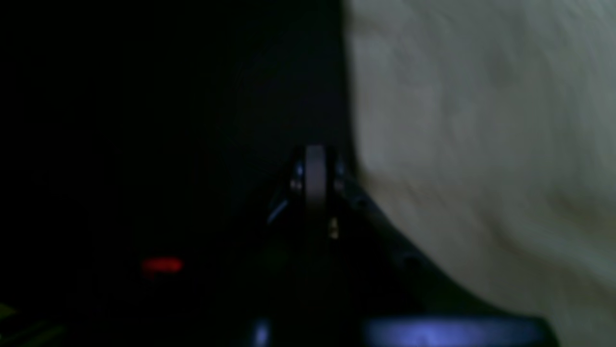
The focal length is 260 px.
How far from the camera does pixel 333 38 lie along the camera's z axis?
19.0 cm

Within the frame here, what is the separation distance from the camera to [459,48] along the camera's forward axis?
179 mm

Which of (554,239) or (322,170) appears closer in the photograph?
(322,170)

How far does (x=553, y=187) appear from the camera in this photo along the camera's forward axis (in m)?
0.17

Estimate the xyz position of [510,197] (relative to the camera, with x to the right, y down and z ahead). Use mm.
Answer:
(133, 15, 174)

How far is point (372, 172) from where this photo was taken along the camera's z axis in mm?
187

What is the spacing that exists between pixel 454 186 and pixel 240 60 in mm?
181

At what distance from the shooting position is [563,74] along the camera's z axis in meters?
0.17

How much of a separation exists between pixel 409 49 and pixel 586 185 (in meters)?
0.15

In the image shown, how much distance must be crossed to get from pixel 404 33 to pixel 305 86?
79mm

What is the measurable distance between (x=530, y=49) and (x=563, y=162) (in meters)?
0.08

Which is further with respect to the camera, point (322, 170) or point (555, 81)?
point (555, 81)

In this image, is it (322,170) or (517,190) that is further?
(517,190)

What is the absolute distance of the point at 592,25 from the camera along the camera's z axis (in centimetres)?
16.9

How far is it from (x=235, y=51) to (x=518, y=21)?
201 mm

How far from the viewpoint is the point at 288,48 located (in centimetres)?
19.5

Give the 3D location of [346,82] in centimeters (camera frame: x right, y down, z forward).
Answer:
(2.4, -6.8, 18.9)

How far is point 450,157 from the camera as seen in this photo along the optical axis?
18.0 cm

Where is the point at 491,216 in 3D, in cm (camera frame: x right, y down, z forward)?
(12.0, 2.7, 17.6)

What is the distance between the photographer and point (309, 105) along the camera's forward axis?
0.19 m

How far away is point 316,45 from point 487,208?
0.543 ft
